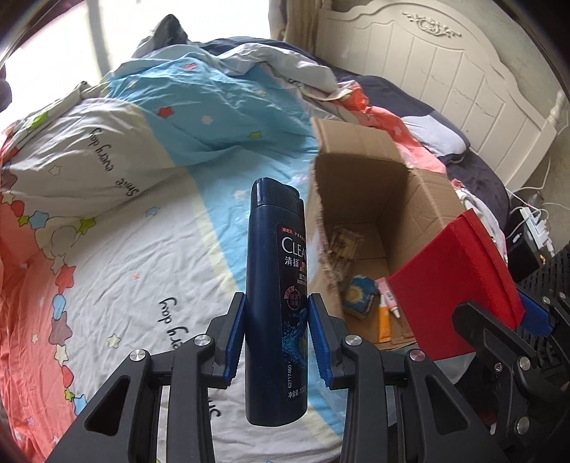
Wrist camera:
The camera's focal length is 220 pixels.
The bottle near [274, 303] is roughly 3.2 centimeters across.
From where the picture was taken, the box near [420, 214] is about 27.2 centimeters away.
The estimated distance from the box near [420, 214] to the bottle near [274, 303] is 28.3 centimeters.
